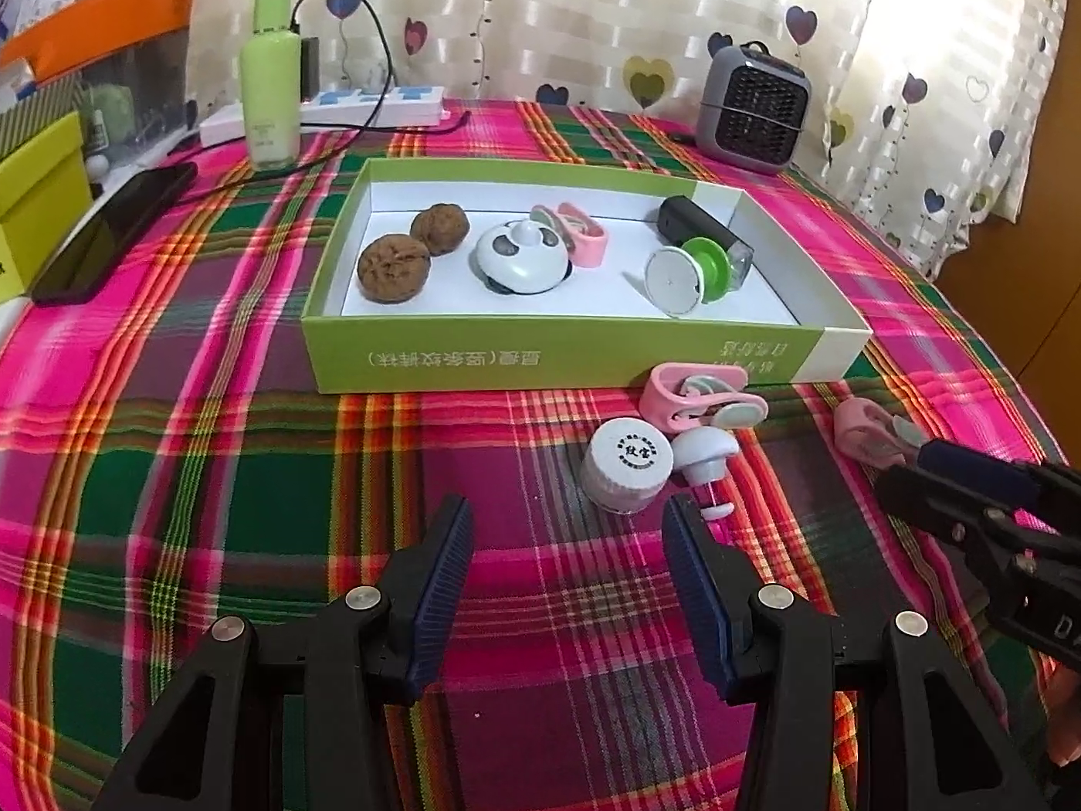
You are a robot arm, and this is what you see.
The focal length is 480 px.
Input: If columns are counted from the image's right edge, is the green spool's column number minus the panda-faced disc's negative or positive?
[A] positive [B] negative
Output: B
Input: Is the list [the green spool, the panda-faced disc] already sorted by image x from largest to smallest, with x growing rightward?
[A] yes [B] no
Output: A
Input: Which would a lidar pulse from the camera bounce back from later: the white cap at <628, 466> or the panda-faced disc?
[A] the panda-faced disc [B] the white cap
Output: A
Input: Taking the top-left corner as the origin, which would have the minimum y pixel coordinate, the green spool or the white cap at <628, 466>?
[A] the white cap [B] the green spool
Output: B
Input: Which is safer from a crop that removes the top part of the photo, the green spool or the white cap at <628, 466>?
[A] the green spool [B] the white cap
Output: B
